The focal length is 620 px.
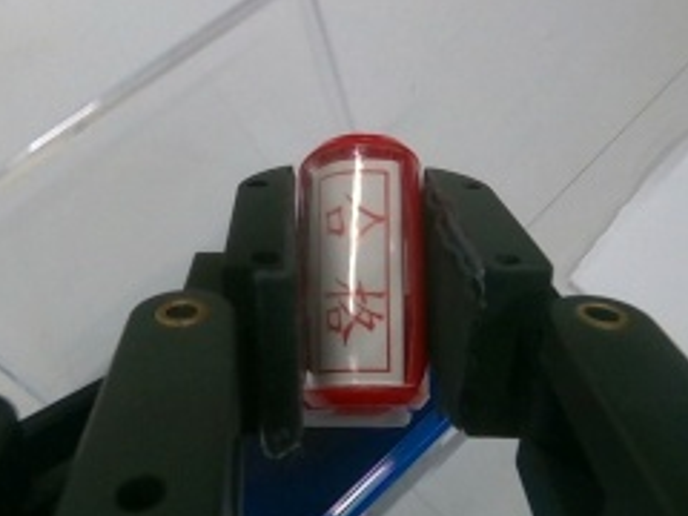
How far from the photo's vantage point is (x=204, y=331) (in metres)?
0.075

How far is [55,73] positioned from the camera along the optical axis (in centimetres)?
27.9

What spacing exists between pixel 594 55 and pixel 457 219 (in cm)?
22.6

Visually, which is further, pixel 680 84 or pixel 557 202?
pixel 680 84

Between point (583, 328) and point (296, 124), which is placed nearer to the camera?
point (583, 328)

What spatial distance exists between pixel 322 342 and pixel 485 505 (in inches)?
5.17

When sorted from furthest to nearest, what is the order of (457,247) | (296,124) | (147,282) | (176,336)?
(296,124), (147,282), (457,247), (176,336)

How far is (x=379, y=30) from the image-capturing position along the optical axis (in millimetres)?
291

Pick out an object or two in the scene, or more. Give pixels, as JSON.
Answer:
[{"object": "clear lid", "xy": [124, 207]}]

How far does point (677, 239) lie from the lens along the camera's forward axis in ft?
0.802

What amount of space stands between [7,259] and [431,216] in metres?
0.199

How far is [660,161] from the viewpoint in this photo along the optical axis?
0.261 meters

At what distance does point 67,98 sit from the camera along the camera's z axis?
0.896ft

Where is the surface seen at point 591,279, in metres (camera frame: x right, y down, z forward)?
(0.092, 0.008, 0.237)

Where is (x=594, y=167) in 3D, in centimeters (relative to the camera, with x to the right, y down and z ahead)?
(10.2, -3.7, 25.9)

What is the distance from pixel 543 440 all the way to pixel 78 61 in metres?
0.274

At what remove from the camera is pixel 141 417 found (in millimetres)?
61

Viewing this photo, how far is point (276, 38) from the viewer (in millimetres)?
288
